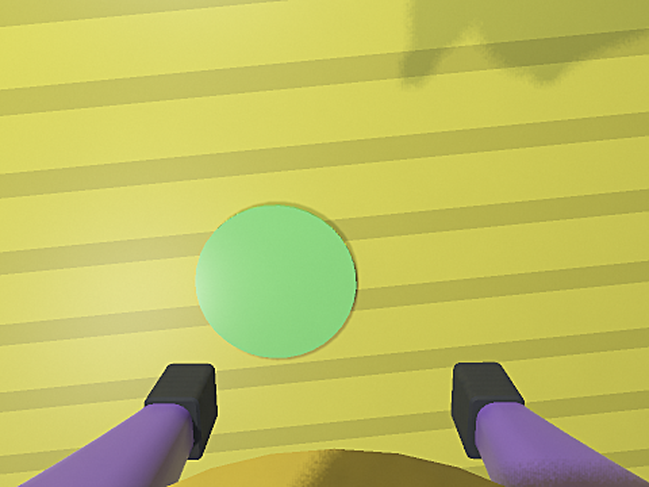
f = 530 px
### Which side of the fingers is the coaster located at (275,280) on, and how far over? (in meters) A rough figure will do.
It comes to 0.03 m to the left.

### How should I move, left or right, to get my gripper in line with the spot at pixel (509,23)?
I'm going with right.

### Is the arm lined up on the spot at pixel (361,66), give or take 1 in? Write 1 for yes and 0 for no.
0

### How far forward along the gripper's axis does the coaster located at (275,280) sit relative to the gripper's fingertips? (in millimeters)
166 mm or so.

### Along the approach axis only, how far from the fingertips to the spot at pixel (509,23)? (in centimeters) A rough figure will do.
Estimated 17 cm.

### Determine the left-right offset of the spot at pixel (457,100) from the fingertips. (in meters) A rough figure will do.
My estimate is 0.06 m to the right.

